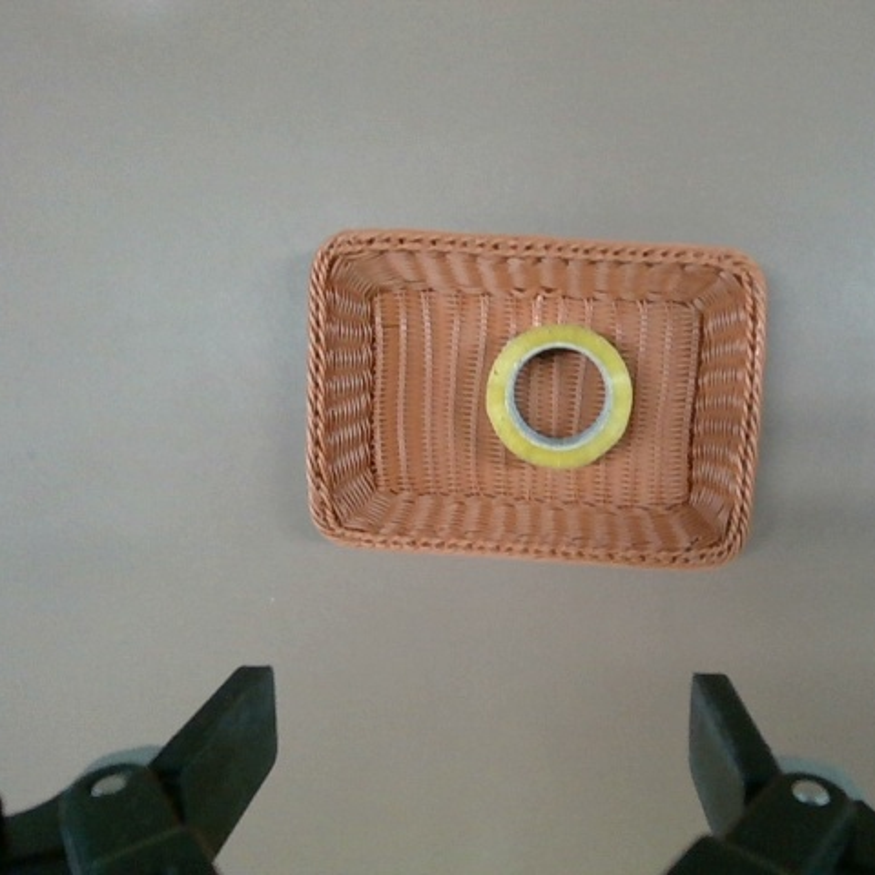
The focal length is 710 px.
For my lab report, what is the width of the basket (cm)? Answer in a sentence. It measures about 24.2 centimeters.
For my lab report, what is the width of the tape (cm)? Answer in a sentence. It measures about 11.5 centimeters.
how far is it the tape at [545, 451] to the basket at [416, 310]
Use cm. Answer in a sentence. It's about 16.1 centimeters.
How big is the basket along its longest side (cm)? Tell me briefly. Probably 34.5 centimeters.
